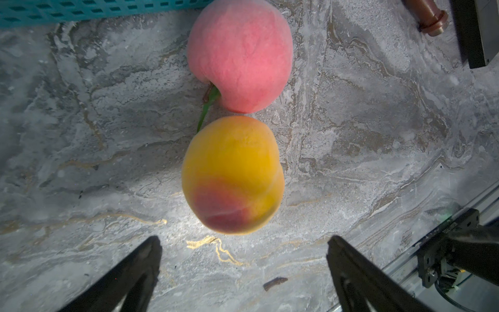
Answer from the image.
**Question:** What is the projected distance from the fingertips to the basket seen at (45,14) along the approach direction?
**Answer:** 66 mm more.

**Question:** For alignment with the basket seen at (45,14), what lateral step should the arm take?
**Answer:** Roughly 122 mm left for the basket seen at (45,14).

